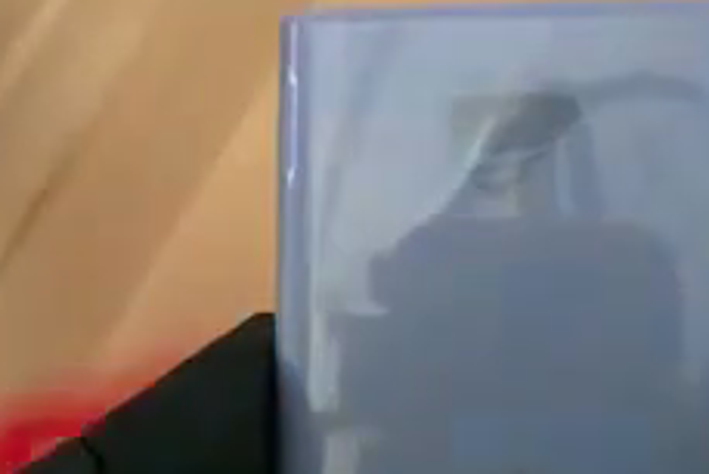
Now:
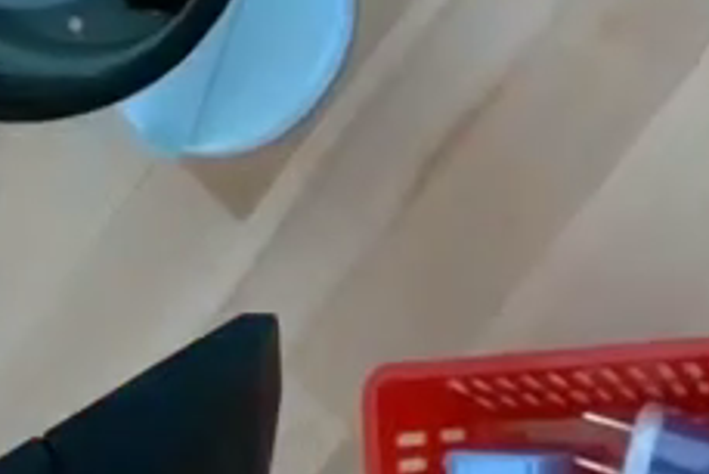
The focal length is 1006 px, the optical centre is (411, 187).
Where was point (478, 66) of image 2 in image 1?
[66, 116]
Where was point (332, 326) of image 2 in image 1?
out of view
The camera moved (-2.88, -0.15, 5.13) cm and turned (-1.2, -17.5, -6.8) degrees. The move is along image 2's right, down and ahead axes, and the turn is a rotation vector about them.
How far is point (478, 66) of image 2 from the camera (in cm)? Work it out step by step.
In image 1: (66, 116)
Lens distortion: small
Without the rotation = (66, 116) rotated by (1.2, 17.5, 6.8) degrees = (396, 78)
Disparity in x = 396 - 478 = -82 px
Pixels from centre = 396 - 411 = -15 px
Depth = (focal length * move right - pixels from centre * move ahead) / disparity = (1006 * (-2.88) - (-15) * 5.13) / (-82) = (-2897.28 - (-76.95)) / (-82) = -2820.33 / (-82) = 34.4 cm
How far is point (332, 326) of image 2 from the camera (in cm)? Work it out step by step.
In image 1: out of view, so can't triangulate
Depth: about 34.0 cm
